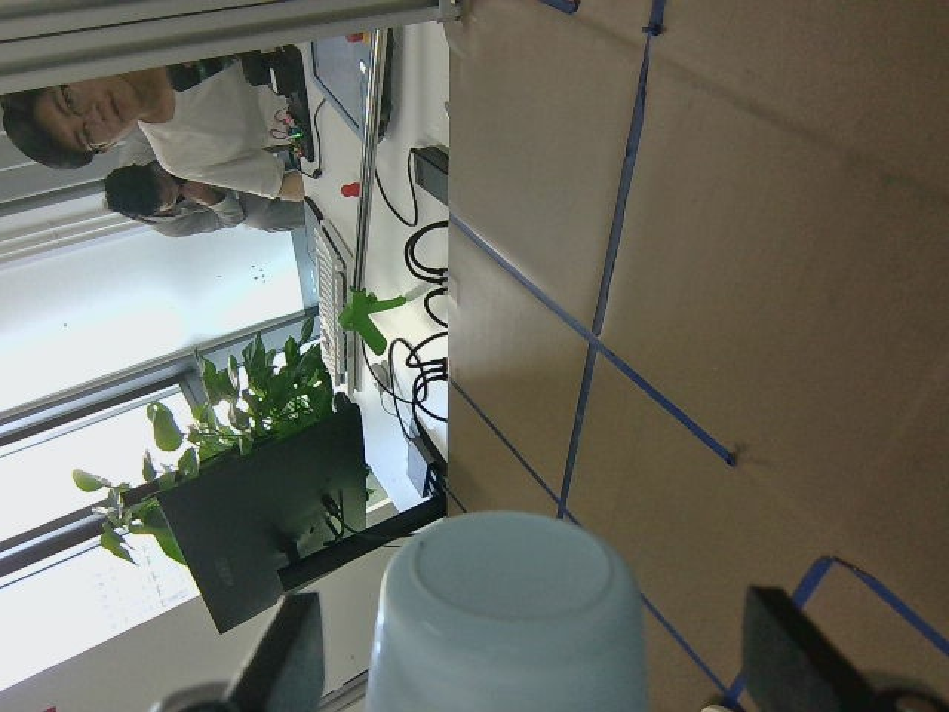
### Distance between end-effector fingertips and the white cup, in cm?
1.7

